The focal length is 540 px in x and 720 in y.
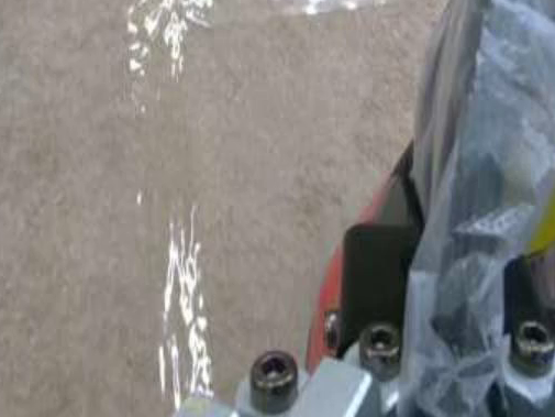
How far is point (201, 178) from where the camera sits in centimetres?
42.7

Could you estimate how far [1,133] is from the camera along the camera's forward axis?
17.43 inches

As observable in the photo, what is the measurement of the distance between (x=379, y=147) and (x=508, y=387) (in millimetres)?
351

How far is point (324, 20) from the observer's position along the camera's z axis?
0.47 meters

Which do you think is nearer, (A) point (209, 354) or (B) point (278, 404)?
(B) point (278, 404)

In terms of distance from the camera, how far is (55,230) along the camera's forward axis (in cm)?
41.8

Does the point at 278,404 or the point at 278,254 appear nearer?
the point at 278,404

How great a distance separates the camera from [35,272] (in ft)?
1.34

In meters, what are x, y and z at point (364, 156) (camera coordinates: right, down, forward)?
(0.072, -0.031, 0.429)

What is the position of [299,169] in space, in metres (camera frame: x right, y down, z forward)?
(0.019, -0.023, 0.427)

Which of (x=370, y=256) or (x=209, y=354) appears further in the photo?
(x=209, y=354)

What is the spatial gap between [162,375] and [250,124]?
0.16m

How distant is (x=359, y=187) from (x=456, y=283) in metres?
0.33

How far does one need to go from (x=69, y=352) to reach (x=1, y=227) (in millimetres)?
89

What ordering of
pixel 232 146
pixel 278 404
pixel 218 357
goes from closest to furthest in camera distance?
pixel 278 404 < pixel 218 357 < pixel 232 146

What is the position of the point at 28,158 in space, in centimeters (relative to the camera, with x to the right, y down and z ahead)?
(-18.2, -2.8, 43.6)

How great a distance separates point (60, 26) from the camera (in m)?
0.47

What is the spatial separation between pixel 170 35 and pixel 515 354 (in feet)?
1.38

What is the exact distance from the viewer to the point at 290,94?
1.468 feet

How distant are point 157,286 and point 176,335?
0.100ft

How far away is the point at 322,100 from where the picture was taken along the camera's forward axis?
1.462ft

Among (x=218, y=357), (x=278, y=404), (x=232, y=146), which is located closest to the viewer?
(x=278, y=404)

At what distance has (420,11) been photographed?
47.2cm
